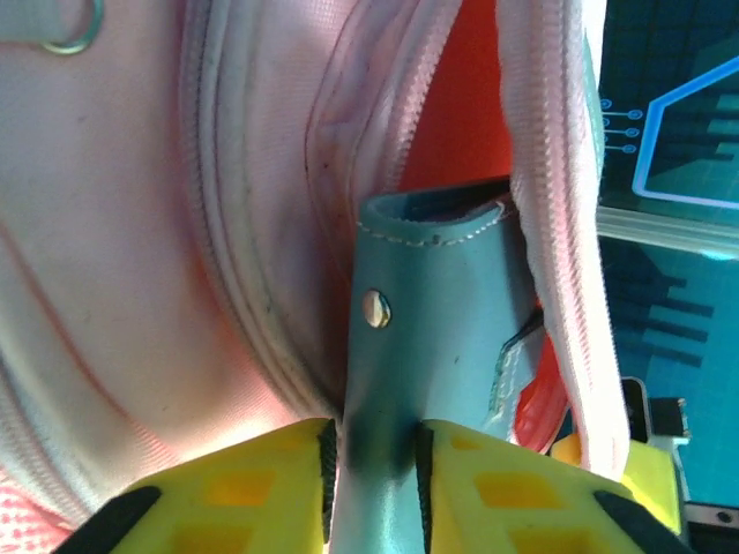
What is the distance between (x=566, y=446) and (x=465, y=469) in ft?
0.558

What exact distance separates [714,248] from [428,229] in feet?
2.865

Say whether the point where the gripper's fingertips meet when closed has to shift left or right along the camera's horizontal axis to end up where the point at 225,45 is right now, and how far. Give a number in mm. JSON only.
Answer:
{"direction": "left", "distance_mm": 29}

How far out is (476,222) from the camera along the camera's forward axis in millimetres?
80

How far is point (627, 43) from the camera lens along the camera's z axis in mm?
517

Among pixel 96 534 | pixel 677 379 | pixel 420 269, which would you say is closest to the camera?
pixel 96 534

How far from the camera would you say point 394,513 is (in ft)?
0.300

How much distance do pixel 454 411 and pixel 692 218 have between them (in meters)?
0.853

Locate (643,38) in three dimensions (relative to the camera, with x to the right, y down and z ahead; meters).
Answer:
(0.311, -0.270, 0.504)

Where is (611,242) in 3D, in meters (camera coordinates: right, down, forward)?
(0.446, -0.062, 0.823)

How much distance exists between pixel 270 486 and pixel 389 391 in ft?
0.089

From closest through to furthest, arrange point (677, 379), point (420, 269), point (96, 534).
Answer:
point (96, 534) < point (420, 269) < point (677, 379)

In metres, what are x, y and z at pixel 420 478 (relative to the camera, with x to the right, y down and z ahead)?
(0.009, 0.036, 0.079)

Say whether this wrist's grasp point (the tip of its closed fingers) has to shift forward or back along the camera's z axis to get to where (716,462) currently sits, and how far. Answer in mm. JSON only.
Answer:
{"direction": "forward", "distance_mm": 557}

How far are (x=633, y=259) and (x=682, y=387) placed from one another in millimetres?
229

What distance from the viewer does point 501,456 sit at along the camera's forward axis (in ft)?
0.238

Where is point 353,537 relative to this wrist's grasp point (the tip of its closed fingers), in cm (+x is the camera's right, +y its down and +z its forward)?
(-0.5, 2.1, 0.1)

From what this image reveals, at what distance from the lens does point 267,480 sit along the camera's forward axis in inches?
2.77

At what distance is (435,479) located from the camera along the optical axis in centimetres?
6.7

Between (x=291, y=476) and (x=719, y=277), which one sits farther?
(x=719, y=277)

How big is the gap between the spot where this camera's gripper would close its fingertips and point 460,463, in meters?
0.026

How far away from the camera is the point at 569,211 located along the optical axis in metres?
0.085

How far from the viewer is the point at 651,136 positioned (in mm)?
630

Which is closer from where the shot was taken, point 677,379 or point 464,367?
point 464,367

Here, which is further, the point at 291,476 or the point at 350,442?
the point at 350,442

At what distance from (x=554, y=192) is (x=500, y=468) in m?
0.050

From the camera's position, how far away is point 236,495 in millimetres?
69
